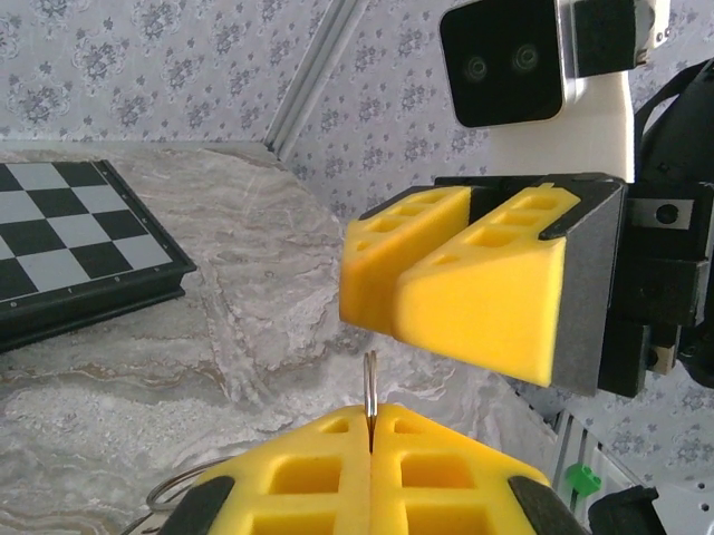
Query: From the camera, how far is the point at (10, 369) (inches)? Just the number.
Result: 12.9
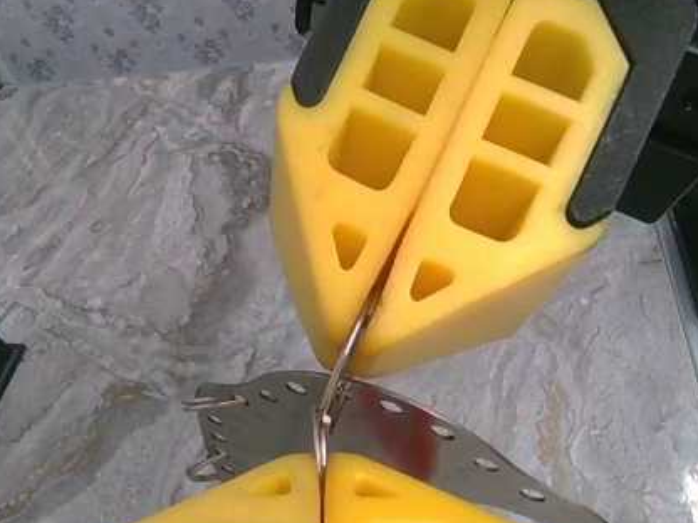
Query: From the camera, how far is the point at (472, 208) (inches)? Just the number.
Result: 4.0
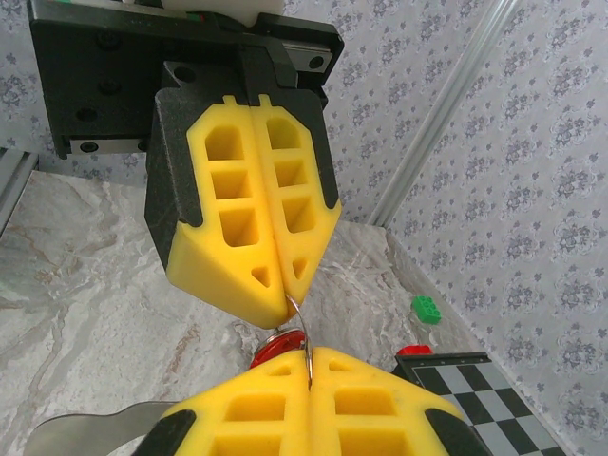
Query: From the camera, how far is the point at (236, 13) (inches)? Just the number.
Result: 5.3
